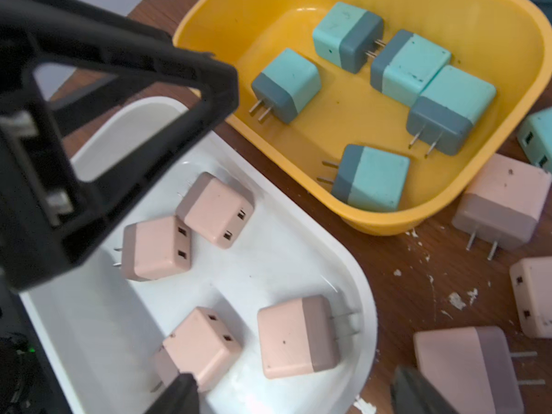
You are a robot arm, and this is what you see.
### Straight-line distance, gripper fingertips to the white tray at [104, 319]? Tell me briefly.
Roughly 7.9 inches.

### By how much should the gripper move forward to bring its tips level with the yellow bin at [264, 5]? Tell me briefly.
I'd say 11.3 inches.

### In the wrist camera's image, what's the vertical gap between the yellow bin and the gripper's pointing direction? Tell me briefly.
That's 4.8 inches up, gripper frame.

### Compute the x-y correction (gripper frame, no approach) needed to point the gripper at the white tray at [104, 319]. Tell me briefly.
Move 5.6 inches to the left and 3.4 inches down.

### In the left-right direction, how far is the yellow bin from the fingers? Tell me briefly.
Just about 0.9 inches to the left.

